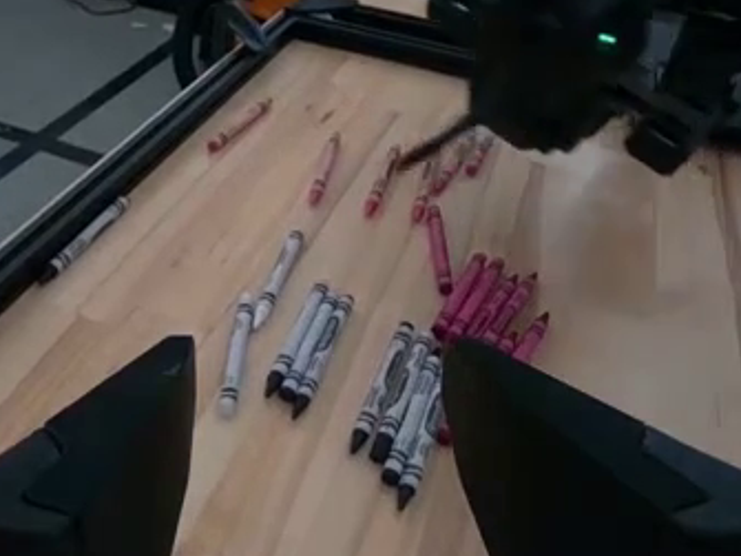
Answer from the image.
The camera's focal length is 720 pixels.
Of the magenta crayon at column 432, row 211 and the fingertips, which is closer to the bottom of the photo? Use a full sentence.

The fingertips are nearer the bottom of the photo than the magenta crayon at column 432, row 211.

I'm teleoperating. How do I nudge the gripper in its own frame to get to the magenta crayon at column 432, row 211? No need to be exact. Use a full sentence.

Measured from the fingertips in the tool frame, the magenta crayon at column 432, row 211 lies 10 centimeters right, 9 centimeters down and 37 centimeters forward.

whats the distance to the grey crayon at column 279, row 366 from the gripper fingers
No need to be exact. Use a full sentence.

The grey crayon at column 279, row 366 sits 26 centimeters from the gripper's fingertips.

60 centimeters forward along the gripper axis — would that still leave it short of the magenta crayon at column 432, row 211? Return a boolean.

false

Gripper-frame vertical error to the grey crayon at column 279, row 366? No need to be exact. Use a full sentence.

The up/down move of the end effector in its own frame that lines it up with the grey crayon at column 279, row 366 is 13 centimeters down.

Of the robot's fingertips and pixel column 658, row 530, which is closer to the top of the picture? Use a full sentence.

The robot's fingertips are nearer the top of the picture than pixel column 658, row 530.

